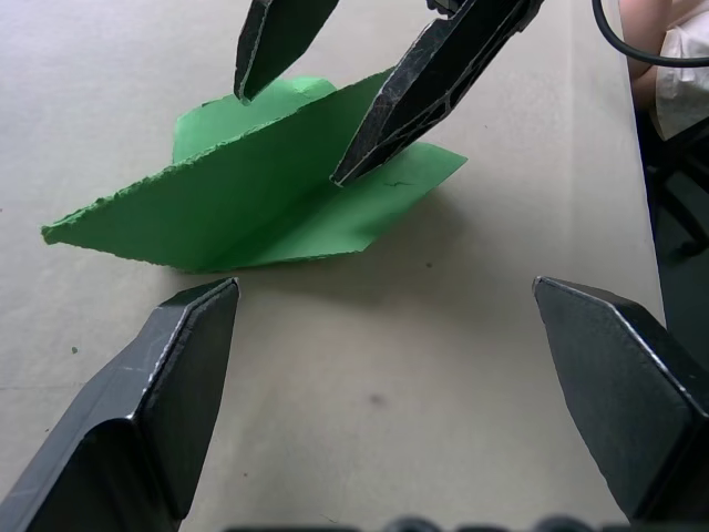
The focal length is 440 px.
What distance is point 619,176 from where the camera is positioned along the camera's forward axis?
0.788 feet

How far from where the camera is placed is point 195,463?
72mm

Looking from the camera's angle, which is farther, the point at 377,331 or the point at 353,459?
the point at 377,331

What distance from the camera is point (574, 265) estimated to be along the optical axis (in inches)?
7.61

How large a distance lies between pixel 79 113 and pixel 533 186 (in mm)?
203

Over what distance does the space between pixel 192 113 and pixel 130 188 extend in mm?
85

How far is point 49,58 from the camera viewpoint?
0.572 ft

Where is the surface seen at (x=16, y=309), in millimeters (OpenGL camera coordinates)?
(-92, -12, -118)

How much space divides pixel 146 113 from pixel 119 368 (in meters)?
0.144

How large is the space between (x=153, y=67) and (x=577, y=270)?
0.680 feet

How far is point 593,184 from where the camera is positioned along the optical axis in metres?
0.231

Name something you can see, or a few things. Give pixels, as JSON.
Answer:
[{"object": "paper airplane", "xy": [277, 190]}]

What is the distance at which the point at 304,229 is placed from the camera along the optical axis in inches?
6.03

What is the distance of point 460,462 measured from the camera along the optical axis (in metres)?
0.130

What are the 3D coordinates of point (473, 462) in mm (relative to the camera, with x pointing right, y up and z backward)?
(36, -60, -131)

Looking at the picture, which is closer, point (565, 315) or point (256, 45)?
point (565, 315)

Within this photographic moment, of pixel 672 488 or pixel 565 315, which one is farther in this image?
pixel 565 315

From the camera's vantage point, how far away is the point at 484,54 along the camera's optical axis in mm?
122
